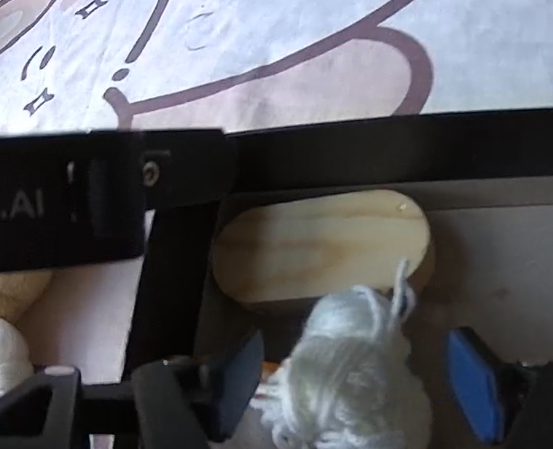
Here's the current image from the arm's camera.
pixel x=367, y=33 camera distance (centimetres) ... 29.5
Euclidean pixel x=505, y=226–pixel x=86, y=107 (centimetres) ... 28.7
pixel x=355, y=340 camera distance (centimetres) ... 15.5
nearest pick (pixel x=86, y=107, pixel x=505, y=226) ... pixel x=505, y=226
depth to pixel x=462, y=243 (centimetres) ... 21.9
